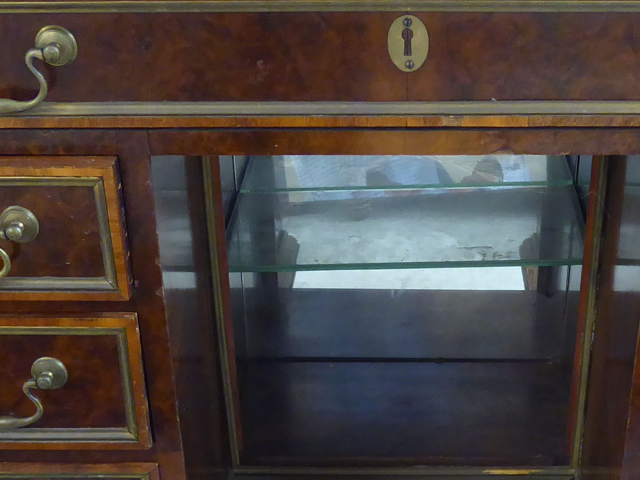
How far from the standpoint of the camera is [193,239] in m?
1.34

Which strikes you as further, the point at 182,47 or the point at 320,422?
the point at 320,422

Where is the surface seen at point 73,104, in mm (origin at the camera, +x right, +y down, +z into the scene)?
(-221, -121, 1053)

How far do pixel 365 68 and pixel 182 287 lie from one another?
374 millimetres

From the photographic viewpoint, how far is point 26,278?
1130 millimetres

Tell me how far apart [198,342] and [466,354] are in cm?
51

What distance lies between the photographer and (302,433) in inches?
63.6

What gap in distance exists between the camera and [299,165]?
60.1 inches

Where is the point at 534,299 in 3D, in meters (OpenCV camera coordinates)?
(0.34, 0.09, 1.75)

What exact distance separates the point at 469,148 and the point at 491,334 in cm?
73

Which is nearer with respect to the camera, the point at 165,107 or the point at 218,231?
the point at 165,107

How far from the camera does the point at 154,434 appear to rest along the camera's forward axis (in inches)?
47.8

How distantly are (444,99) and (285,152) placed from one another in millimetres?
157

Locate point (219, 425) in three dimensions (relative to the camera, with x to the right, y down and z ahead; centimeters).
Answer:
(-13, 25, 153)

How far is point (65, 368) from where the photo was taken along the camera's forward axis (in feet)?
3.85

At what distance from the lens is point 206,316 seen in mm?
1426

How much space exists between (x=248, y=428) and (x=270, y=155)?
61 centimetres

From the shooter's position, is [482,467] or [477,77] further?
[482,467]

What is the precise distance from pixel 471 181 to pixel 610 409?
376 millimetres

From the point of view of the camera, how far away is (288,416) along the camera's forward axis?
164 cm

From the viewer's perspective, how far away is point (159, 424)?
1.21 meters
